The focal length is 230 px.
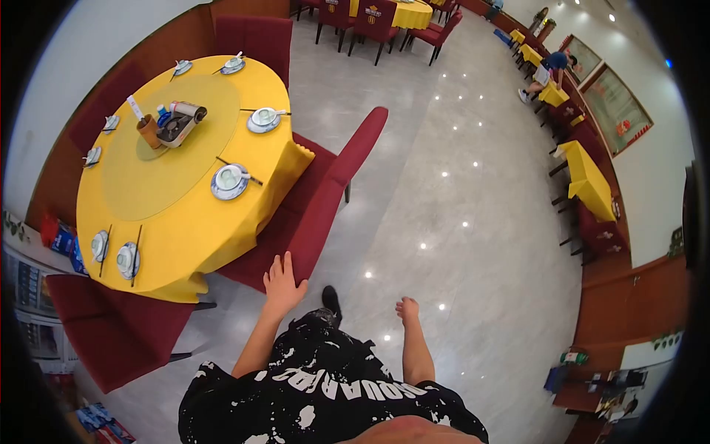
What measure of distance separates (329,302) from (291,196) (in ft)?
2.382

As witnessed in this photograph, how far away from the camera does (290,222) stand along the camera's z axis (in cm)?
110.8

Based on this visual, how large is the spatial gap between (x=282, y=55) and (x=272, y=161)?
1.015 meters

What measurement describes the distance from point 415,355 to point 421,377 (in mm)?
70

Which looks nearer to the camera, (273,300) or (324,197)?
(273,300)

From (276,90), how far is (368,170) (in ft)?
3.337

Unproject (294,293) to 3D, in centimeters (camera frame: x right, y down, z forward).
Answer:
(-13.8, 17.5, 50.8)

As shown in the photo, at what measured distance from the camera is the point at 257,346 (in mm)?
391

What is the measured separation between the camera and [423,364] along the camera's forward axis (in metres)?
0.454

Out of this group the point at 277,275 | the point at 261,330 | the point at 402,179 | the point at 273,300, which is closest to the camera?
the point at 261,330

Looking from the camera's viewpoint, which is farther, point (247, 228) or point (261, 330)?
point (247, 228)

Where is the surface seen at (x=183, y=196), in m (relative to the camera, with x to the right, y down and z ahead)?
(-0.725, -0.100, 0.774)

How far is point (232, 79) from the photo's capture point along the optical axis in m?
1.019

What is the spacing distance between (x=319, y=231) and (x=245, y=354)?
369 millimetres

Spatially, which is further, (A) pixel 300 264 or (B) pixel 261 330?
(A) pixel 300 264

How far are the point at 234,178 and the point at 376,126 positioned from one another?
0.566 m

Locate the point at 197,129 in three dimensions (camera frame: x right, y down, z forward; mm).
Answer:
(-733, -424, 833)

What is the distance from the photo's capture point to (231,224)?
743 mm

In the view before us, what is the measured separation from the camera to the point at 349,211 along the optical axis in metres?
1.655

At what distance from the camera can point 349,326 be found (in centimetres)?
138.0

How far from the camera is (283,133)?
3.011ft

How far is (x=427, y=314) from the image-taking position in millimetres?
1564

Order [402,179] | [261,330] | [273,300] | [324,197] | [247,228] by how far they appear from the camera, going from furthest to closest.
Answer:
[402,179]
[247,228]
[324,197]
[273,300]
[261,330]
